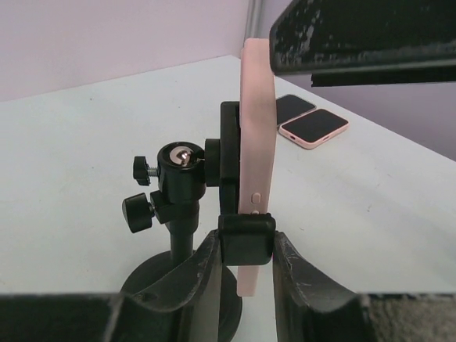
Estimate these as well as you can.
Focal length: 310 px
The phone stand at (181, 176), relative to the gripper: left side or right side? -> Left, as far as I can tell.
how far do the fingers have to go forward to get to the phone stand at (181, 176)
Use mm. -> 39mm in the pointing direction.
